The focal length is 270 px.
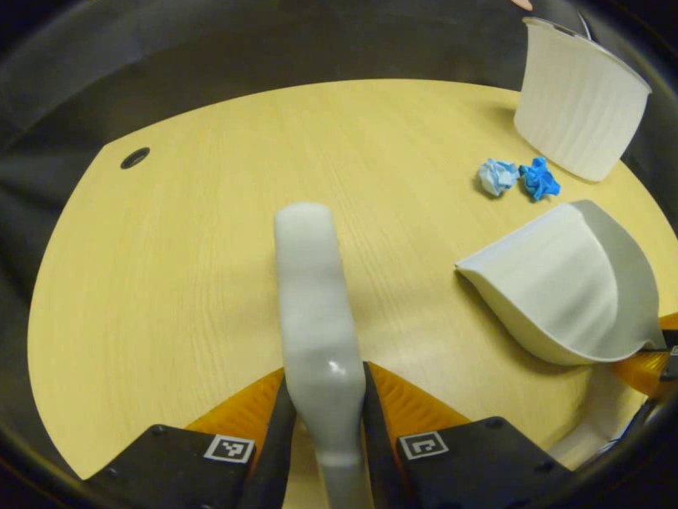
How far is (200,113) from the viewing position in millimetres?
358

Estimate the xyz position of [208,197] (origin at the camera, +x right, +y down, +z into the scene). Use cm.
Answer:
(-13.5, -6.7, 24.4)

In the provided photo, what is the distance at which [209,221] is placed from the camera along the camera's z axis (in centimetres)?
22.6

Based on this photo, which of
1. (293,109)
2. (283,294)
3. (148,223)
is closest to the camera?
(283,294)

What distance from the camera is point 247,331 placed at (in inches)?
6.76

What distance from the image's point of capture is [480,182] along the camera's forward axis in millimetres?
258

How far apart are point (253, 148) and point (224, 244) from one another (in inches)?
6.20

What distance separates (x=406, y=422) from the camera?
3.25 inches

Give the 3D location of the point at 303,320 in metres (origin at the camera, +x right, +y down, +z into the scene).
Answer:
(-0.017, 0.036, 0.124)

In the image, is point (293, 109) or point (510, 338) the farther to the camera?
point (293, 109)

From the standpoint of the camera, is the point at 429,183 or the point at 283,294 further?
the point at 429,183

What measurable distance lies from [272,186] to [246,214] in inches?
1.74

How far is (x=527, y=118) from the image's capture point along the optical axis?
284 millimetres

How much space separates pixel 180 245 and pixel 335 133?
0.236 m

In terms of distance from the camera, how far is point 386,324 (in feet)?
0.582

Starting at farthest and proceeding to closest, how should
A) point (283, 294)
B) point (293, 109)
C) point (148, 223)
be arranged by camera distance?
point (293, 109) → point (148, 223) → point (283, 294)

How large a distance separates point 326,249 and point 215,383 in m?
0.131

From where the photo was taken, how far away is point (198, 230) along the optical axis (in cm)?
22.0

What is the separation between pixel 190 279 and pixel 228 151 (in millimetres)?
194

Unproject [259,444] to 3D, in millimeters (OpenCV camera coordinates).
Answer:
(-26, 76, 67)

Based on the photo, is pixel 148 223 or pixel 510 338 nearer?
pixel 510 338

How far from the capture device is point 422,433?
71mm

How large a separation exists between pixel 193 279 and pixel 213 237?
0.158ft
